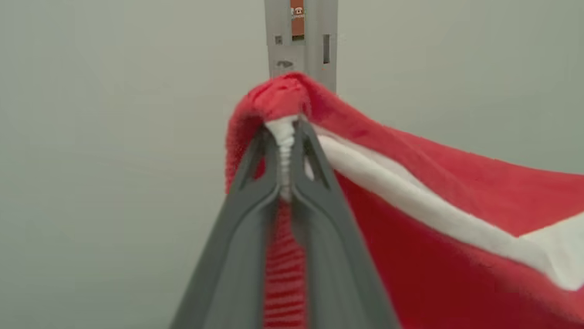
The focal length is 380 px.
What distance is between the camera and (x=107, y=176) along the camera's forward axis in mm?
434

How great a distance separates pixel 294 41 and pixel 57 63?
254 millimetres

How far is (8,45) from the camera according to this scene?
33.5 centimetres

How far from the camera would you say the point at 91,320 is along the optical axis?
526mm

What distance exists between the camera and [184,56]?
0.40m

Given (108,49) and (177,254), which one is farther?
(177,254)

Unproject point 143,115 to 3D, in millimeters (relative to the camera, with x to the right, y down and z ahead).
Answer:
(-166, -55, 413)

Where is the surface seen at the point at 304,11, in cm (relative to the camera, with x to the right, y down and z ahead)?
(1.5, -17.3, 41.3)

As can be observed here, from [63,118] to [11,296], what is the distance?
0.25 metres

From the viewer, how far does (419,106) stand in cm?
51.4

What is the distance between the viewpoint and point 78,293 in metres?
0.50

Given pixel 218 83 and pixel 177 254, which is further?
pixel 177 254

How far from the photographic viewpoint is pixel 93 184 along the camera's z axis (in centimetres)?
43.3

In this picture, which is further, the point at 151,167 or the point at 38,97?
the point at 151,167

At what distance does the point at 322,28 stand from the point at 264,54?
0.07 meters

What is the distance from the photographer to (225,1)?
382 mm

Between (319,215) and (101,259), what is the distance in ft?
1.61

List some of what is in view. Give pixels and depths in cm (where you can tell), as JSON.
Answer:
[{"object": "red garment", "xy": [473, 218]}, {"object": "pale wall", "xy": [11, 80], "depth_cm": 35.1}]
